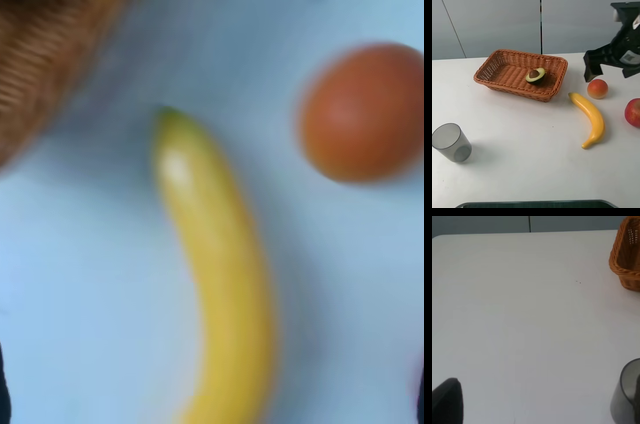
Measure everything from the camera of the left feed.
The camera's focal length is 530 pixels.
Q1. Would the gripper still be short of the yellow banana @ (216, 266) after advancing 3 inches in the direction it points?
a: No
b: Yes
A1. b: Yes

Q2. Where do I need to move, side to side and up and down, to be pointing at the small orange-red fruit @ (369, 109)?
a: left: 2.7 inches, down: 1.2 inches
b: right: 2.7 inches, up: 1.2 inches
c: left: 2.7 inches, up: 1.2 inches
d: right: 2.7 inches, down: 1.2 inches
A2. b: right: 2.7 inches, up: 1.2 inches

